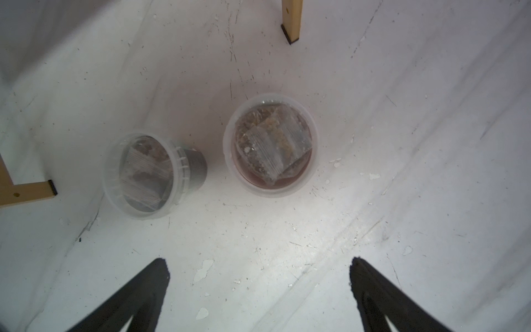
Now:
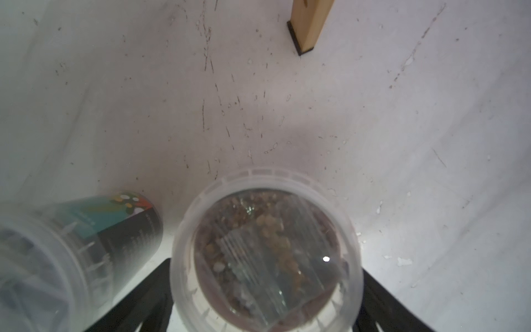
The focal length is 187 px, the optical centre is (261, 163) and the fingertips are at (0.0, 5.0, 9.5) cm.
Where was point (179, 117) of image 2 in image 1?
[216, 92]
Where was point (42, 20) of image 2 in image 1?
[132, 43]
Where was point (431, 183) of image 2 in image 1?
[387, 118]
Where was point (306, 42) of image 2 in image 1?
[293, 34]
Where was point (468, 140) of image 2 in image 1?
[409, 86]
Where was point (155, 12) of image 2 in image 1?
[199, 29]
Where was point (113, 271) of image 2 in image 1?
[189, 169]
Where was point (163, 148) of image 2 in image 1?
[206, 113]
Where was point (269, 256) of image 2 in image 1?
[273, 139]
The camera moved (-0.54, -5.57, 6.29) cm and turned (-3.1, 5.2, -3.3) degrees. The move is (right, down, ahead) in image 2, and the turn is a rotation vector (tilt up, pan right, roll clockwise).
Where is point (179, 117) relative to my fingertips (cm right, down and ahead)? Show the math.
In image 1: (216, 92)
Lens distortion: small, but non-square pixels can throw off triangulation
Depth ≈ 12.9 cm
Right of the camera ≈ -5.6 cm
Down from the camera ≈ -3.0 cm
From the fingertips = (right, down, depth) - fingertips = (-5.6, -3.0, 12.9) - (0.0, 5.0, 9.5) = (-5.6, -8.0, 3.4) cm
Between the fingers? no
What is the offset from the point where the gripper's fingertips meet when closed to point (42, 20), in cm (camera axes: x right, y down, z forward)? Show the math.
In image 1: (132, 43)
Lens distortion: small
Corrected for the turn = (132, 43) rotated by (3.1, -5.2, 3.3) degrees = (108, 10)
Disparity in x = 108 - 42 = 66 px
Pixels from centre = 108 - 261 = -153 px
Depth = (focal length * move right - pixels from centre * move ahead) / disparity = (187 * (-0.54) - (-153) * 6.29) / 66 = (-100.98 - (-962.37)) / 66 = 861.39 / 66 = 13.1 cm
Right of the camera ≈ -15.4 cm
Down from the camera ≈ -9.5 cm
From the fingertips = (right, down, depth) - fingertips = (-15.4, -9.5, 13.1) - (0.0, 5.0, 9.5) = (-15.4, -14.5, 3.6) cm
Between the fingers? no
